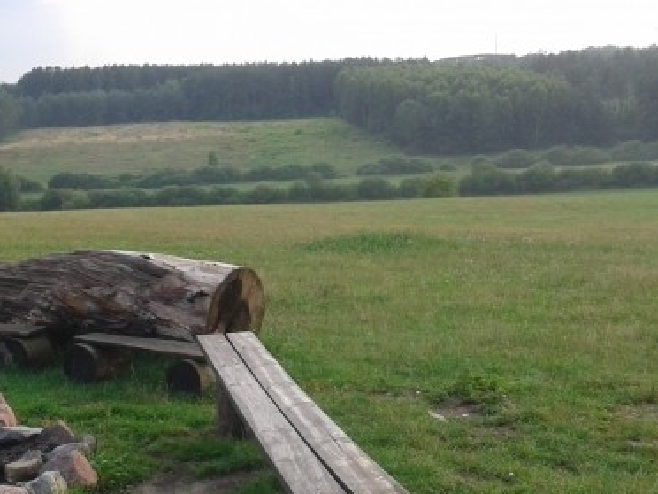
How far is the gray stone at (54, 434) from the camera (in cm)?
752.3
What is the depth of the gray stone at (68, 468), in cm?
683.6
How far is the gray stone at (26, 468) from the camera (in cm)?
691.0
